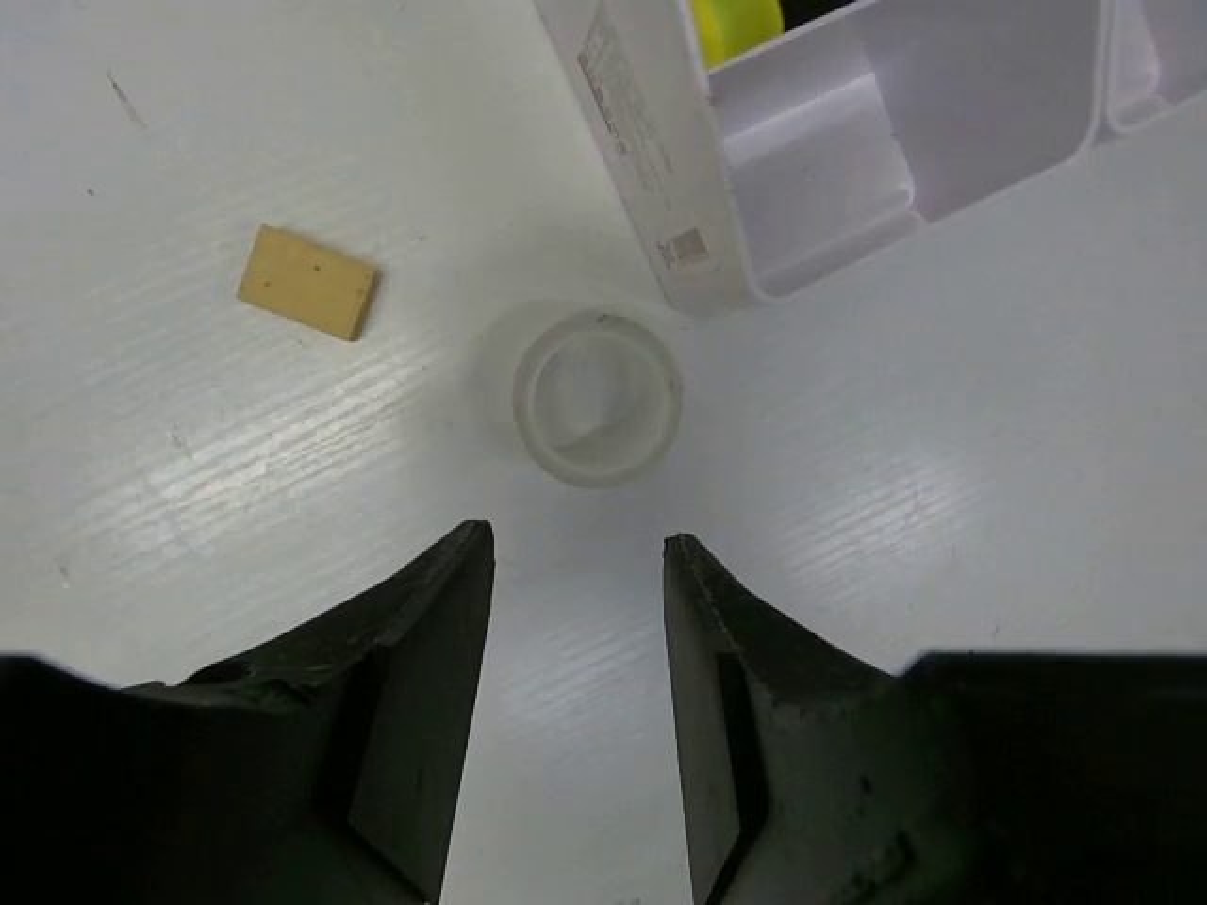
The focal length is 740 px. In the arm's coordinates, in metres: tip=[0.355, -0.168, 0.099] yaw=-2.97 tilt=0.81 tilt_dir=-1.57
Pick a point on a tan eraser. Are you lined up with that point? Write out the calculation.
Tan eraser: at (308, 281)
Spot straight below the gripper: (538, 489)
Gap right in the image ≈ -0.065 m
Gap up in the image ≈ 0.061 m
Image right, in the arm's axes = (cos(yaw), sin(yaw)) = (cos(-2.97), sin(-2.97)) = (-0.985, -0.171)
Image up, in the arm's axes = (-sin(yaw), cos(yaw)) = (0.171, -0.985)
Move = gap right · image right + gap up · image up = -0.065 · (-0.985, -0.171) + 0.061 · (0.171, -0.985) = (0.074, -0.049) m
New position = tip + move = (0.355, -0.168) + (0.074, -0.049) = (0.429, -0.217) m
Length of the move = √(0.074² + (-0.049)²) = 0.089 m
Lined up (within 0.02 m)? 0.089 ≥ 0.02, so no
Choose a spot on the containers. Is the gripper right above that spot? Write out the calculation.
Containers: at (632, 114)
Spot straight below the gripper: (538, 489)
Gap right in the image ≈ 0.019 m
Gap up in the image ≈ 0.098 m
Image right, in the arm's axes = (cos(yaw), sin(yaw)) = (cos(-2.97), sin(-2.97)) = (-0.985, -0.171)
Image up, in the arm's axes = (-sin(yaw), cos(yaw)) = (0.171, -0.985)
Move = gap right · image right + gap up · image up = 0.019 · (-0.985, -0.171) + 0.098 · (0.171, -0.985) = (-0.002, -0.100) m
New position = tip + move = (0.355, -0.168) + (-0.002, -0.100) = (0.353, -0.268) m
Length of the move = √((-0.002)² + (-0.100)²) = 0.100 m
Lined up (within 0.02 m)? 0.100 ≥ 0.02, so no
